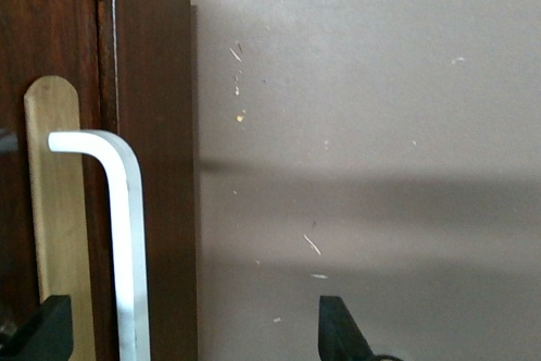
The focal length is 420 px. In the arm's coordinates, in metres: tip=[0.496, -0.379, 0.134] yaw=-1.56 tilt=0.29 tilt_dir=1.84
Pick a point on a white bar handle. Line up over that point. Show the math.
White bar handle: at (123, 251)
Where the gripper would land: (264, 203)
Error right in the image ≈ -0.024 m
Error up in the image ≈ 0.025 m (measured parallel to the ground, though from here the point appears below the landing spot)
Image right, in the arm's axes = (cos(yaw), sin(yaw)) = (cos(-1.56), sin(-1.56)) = (0.011, -1.000)
Image up, in the arm's axes = (-sin(yaw), cos(yaw)) = (1.000, 0.011)
Move = error right × image right + error up × image up = -0.024 × (0.011, -1.000) + 0.025 × (1.000, 0.011) = (0.025, 0.024) m
New position = tip + move = (0.496, -0.379) + (0.025, 0.024) = (0.521, -0.355) m
Distance to move = √(0.025² + 0.024²) = 0.035 m
Lined up before the move (within 0.02 m)? 0.035 ≥ 0.02, so no
